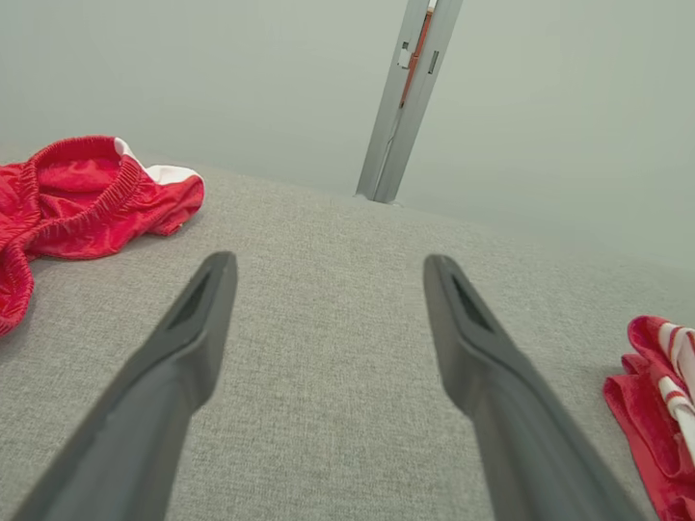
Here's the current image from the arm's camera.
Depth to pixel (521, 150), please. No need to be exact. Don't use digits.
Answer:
Eighty-two centimetres
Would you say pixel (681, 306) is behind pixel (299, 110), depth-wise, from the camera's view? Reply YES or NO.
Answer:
NO
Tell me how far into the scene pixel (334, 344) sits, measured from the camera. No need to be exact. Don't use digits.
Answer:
Twenty-eight centimetres
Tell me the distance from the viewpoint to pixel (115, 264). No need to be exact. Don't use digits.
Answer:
Twenty-nine centimetres
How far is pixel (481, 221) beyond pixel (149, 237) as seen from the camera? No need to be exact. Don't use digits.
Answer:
Fifty-six centimetres
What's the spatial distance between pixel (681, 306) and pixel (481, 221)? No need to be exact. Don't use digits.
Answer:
Forty-five centimetres
